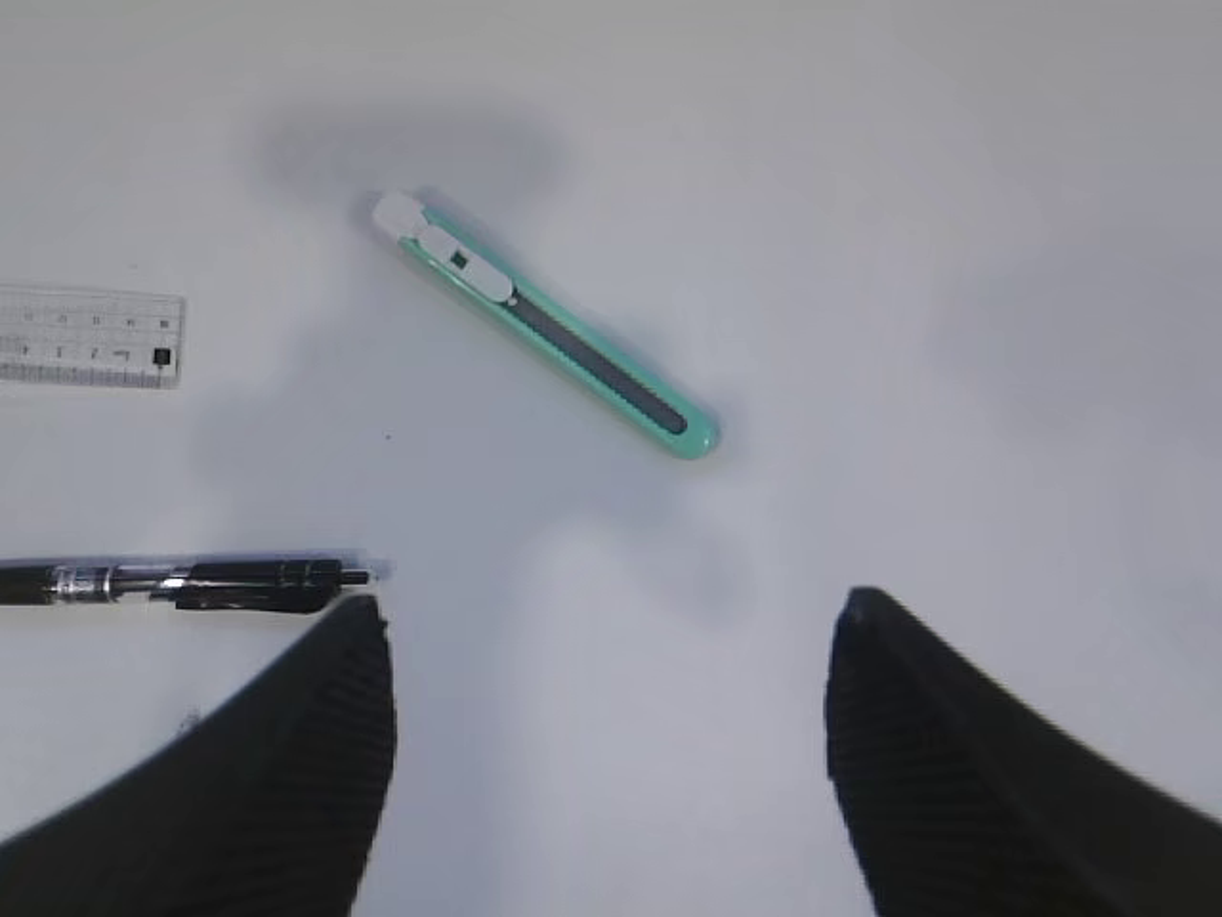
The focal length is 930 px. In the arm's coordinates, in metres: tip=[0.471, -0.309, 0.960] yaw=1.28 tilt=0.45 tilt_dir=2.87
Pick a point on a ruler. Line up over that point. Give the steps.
Ruler: at (104, 339)
Where the gripper would land: (602, 518)
Error right in the image: about -0.157 m
Error up in the image: about 0.058 m
Image right, in the arm's axes = (cos(yaw), sin(yaw)) = (cos(1.28), sin(1.28)) = (0.287, 0.958)
Image up, in the arm's axes = (-sin(yaw), cos(yaw)) = (-0.958, 0.287)
Move = error right * image right + error up * image up = -0.157 * (0.287, 0.958) + 0.058 * (-0.958, 0.287) = (-0.101, -0.134) m
Target = tip + move = (0.471, -0.309) + (-0.101, -0.134) = (0.370, -0.443) m
Length of the move = sqrt((-0.101)^2 + (-0.134)^2) = 0.168 m
Lined up before moving (within 0.02 m)? 0.168 >= 0.02, so no
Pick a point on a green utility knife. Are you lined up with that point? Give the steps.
Green utility knife: at (430, 237)
Where the gripper would land: (602, 518)
Error right in the image: about -0.052 m
Error up in the image: about 0.088 m
Image right, in the arm's axes = (cos(yaw), sin(yaw)) = (cos(1.28), sin(1.28)) = (0.287, 0.958)
Image up, in the arm's axes = (-sin(yaw), cos(yaw)) = (-0.958, 0.287)
Move = error right * image right + error up * image up = -0.052 * (0.287, 0.958) + 0.088 * (-0.958, 0.287) = (-0.099, -0.025) m
Target = tip + move = (0.471, -0.309) + (-0.099, -0.025) = (0.372, -0.334) m
Length of the move = sqrt((-0.099)^2 + (-0.025)^2) = 0.102 m
Lined up (within 0.02 m)? 0.102 >= 0.02, so no
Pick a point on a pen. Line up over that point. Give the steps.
Pen: at (277, 583)
Where the gripper would land: (602, 518)
Error right in the image: about -0.097 m
Error up in the image: about -0.018 m
Image right, in the arm's axes = (cos(yaw), sin(yaw)) = (cos(1.28), sin(1.28)) = (0.287, 0.958)
Image up, in the arm's axes = (-sin(yaw), cos(yaw)) = (-0.958, 0.287)
Move = error right * image right + error up * image up = -0.097 * (0.287, 0.958) + (-0.018) * (-0.958, 0.287) = (-0.011, -0.098) m
Target = tip + move = (0.471, -0.309) + (-0.011, -0.098) = (0.460, -0.407) m
Length of the move = sqrt((-0.011)^2 + (-0.098)^2) = 0.099 m
Lined up before moving (within 0.02 m)? 0.099 >= 0.02, so no
